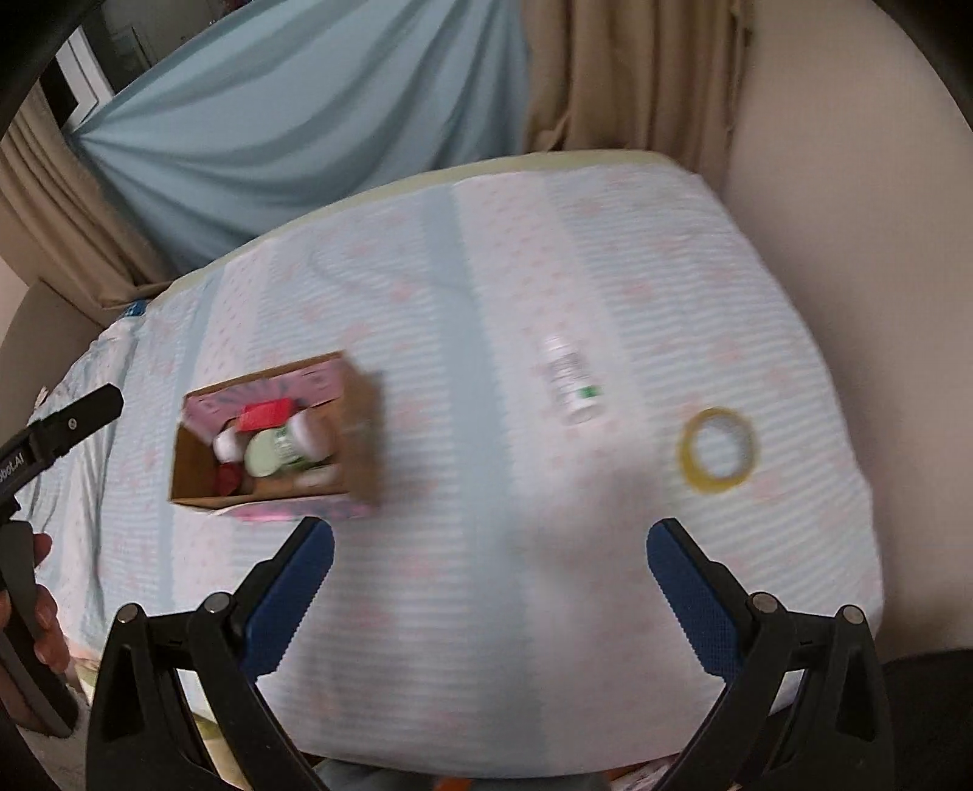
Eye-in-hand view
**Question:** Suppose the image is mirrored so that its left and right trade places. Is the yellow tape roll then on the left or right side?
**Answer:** Left

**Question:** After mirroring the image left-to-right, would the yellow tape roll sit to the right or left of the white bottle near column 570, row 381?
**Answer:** Left

